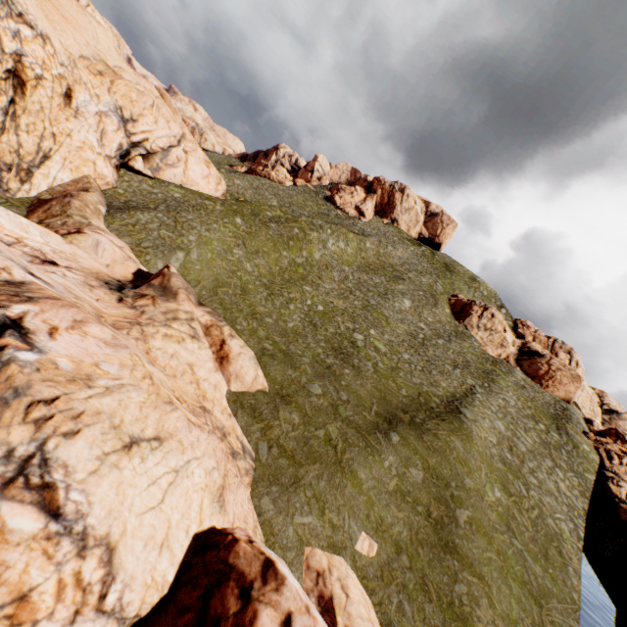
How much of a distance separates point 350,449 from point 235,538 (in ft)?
38.0

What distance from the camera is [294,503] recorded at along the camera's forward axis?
1470 cm

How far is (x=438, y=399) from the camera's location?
3062 cm

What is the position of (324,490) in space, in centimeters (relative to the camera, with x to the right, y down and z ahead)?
(58, 905, 1605)

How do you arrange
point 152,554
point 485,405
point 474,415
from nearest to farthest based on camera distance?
1. point 152,554
2. point 474,415
3. point 485,405

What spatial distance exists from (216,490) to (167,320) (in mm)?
10459

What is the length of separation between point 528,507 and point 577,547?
4419 millimetres

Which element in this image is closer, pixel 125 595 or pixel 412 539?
pixel 125 595

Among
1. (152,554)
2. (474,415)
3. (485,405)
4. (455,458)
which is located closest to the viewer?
(152,554)

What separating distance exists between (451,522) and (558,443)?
25.1 metres

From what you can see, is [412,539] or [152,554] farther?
[412,539]

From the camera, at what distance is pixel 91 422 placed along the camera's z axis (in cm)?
804

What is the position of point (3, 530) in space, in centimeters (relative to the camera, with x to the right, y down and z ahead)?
(-634, 443, 641)

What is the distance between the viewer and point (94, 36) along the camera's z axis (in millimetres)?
32062

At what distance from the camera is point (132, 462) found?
8305 mm

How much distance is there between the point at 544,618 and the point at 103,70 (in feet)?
176

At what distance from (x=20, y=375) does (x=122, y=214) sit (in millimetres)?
24446

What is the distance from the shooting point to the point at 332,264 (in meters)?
47.1

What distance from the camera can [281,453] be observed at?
1686 cm

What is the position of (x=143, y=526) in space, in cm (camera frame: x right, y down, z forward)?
(-435, 545, 802)

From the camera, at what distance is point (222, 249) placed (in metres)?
32.5

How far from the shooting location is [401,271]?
60.9 m

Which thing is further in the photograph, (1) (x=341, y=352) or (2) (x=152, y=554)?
(1) (x=341, y=352)
